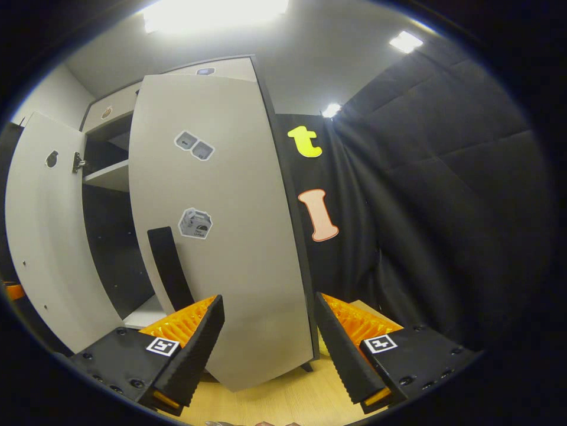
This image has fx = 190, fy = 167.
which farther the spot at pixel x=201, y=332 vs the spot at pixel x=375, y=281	spot at pixel x=375, y=281
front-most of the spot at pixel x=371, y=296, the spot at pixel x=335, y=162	spot at pixel x=371, y=296
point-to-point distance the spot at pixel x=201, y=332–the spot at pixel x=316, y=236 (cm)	93
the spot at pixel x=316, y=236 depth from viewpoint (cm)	98
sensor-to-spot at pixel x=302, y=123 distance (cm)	120
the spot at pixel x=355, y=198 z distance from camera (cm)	111
